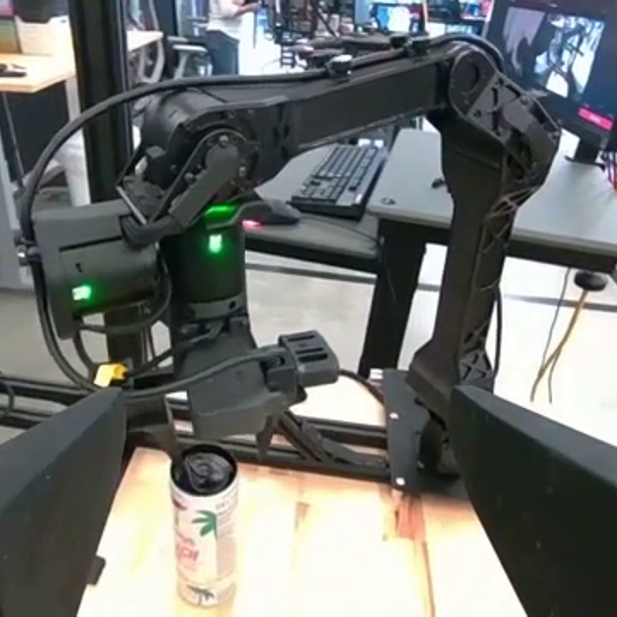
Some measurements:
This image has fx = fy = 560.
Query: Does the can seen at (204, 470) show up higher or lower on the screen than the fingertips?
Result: In the picture, the can seen at (204, 470) appears lower than the fingertips.
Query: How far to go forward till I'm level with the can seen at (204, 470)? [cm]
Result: 28.1cm along the approach axis.
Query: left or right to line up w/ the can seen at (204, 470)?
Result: My answer: left.
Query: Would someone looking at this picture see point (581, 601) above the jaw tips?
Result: No.
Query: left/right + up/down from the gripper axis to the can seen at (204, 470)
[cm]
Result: The gripper should go 4.0cm to the left and 22.3cm down.
